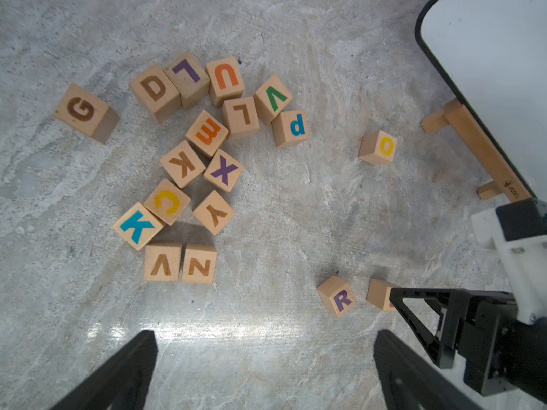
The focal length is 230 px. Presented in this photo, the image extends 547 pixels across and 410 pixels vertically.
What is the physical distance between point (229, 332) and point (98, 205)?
183 millimetres

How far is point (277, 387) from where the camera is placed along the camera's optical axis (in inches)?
10.95

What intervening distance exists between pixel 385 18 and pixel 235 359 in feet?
1.467

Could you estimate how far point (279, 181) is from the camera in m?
0.271

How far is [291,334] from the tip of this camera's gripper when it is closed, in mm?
213

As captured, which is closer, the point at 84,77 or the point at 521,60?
the point at 84,77

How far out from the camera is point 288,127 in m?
0.241

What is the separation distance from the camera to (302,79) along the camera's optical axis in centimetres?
27.8

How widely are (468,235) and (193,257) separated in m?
0.428

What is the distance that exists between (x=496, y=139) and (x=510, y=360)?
25.5 cm

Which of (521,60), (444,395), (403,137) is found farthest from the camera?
(403,137)

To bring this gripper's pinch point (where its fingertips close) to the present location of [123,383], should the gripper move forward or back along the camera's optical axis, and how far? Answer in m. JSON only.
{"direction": "back", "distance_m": 0.024}

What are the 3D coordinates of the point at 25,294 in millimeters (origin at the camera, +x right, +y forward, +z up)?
(-220, 194, -74)

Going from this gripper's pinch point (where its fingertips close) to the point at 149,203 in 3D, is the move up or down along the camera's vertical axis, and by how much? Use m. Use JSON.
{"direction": "up", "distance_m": 0.053}

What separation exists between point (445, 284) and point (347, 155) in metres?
0.259

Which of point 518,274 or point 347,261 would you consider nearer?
point 518,274

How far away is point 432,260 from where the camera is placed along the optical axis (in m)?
0.359

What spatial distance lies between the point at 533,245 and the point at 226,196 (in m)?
0.271

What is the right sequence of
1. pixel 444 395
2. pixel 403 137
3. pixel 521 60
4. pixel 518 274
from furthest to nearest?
pixel 403 137
pixel 521 60
pixel 518 274
pixel 444 395

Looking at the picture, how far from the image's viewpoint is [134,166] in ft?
0.721

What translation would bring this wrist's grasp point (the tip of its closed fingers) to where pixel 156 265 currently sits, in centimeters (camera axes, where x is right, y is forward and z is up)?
(-10.3, 10.8, 0.1)

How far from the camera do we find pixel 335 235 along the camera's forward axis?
299 mm

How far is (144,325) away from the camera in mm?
227

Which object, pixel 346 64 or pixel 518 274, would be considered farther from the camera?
pixel 346 64

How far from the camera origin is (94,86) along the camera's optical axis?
208mm

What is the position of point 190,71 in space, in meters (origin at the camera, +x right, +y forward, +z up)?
(-0.075, 0.208, 0.113)

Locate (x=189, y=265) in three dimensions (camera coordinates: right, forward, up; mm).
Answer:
(-79, 212, -54)
